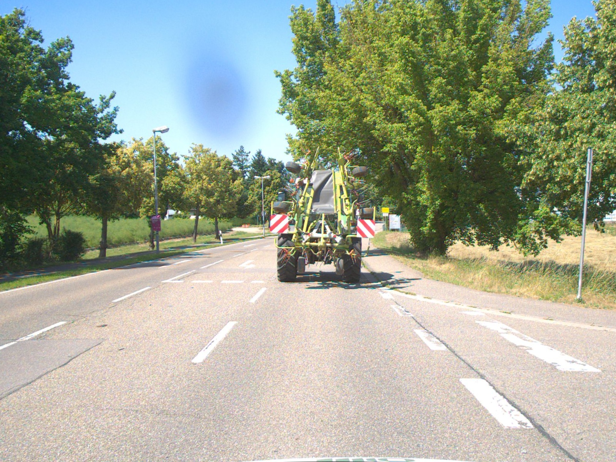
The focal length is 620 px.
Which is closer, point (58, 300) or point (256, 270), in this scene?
point (58, 300)

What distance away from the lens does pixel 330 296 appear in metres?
13.3

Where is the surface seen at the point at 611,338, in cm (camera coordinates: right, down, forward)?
(445, 150, 896)

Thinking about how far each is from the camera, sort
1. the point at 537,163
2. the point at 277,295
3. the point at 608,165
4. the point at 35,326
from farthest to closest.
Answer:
the point at 537,163 → the point at 608,165 → the point at 277,295 → the point at 35,326

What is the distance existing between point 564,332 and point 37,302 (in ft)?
32.0

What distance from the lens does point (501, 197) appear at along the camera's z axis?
84.2ft

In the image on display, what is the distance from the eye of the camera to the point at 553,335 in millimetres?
9121

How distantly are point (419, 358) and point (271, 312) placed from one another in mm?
4250

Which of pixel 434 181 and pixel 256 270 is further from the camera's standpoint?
pixel 434 181

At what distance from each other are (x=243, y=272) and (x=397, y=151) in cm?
1135

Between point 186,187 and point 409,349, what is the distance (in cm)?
5281

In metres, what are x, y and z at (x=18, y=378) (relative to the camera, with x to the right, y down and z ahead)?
(-2.87, 1.40, 6.31)

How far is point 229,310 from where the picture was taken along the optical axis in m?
11.1

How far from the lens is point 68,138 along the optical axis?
1122 inches

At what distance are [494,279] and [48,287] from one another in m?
11.2

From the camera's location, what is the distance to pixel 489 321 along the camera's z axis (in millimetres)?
10308

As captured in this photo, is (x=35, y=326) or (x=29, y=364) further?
(x=35, y=326)

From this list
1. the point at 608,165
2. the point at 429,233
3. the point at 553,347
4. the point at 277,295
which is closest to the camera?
the point at 553,347

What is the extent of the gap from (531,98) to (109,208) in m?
24.1

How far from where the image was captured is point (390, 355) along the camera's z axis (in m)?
7.17

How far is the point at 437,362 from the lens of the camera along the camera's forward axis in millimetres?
6756

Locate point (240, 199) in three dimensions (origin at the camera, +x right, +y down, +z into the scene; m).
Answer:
(-7.43, -3.30, 68.75)

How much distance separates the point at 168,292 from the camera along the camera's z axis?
14.1m
